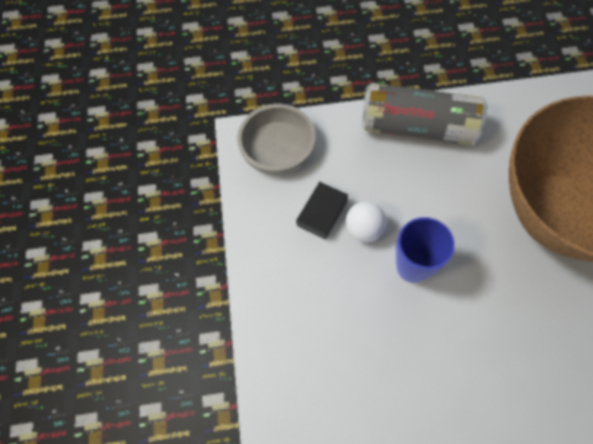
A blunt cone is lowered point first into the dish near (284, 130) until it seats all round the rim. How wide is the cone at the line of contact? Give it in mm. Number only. 81
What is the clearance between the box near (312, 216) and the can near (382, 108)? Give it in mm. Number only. 82
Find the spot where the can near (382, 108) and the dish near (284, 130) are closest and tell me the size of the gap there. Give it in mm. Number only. 54
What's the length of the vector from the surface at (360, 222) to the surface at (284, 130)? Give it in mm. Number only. 168
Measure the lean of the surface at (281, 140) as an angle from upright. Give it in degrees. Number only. 90
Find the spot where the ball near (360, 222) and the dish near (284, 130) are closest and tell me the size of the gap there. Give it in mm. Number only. 80
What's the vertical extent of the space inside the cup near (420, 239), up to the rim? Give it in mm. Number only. 65
